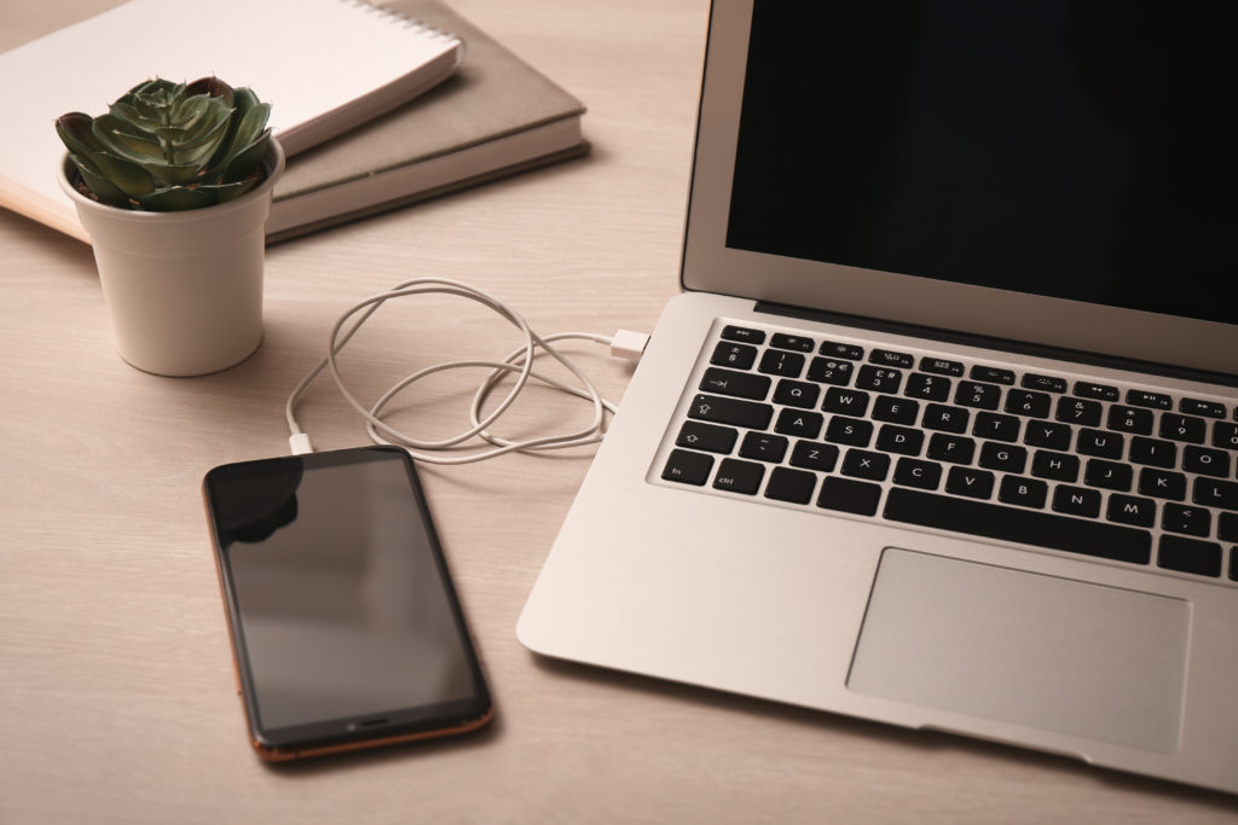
<question>Tell me how wide the smartphone at (340, 605) is. (Unit: mm) Leave out the unit.</question>
<answer>76</answer>
<question>Along whichever side is longest, how long is the laptop key at (1019, 524) (mm)? Leave out the unit.</question>
<answer>92</answer>
<question>Hey, how wide's the white plant pot at (183, 277) (mm)? Leave out the unit.</question>
<answer>84</answer>
<question>Please estimate the real-world length of the trackpad at (1025, 650), taking its longest visible dimension. (Unit: mm) Leave out the unit.</question>
<answer>106</answer>
<question>Length of the straight line joining the trackpad at (1025, 650) and the laptop key at (1019, 524) (mm)? Leave out the unit.</question>
<answer>52</answer>
